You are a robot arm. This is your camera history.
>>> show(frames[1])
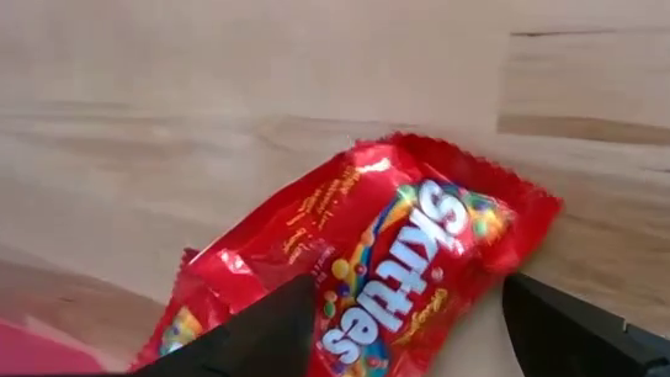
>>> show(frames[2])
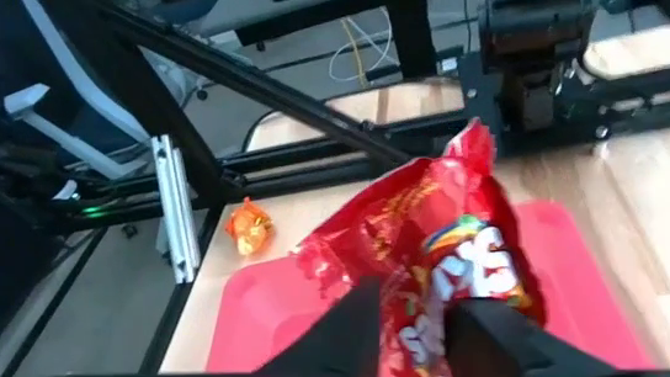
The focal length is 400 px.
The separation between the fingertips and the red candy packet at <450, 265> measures 1.7 cm.
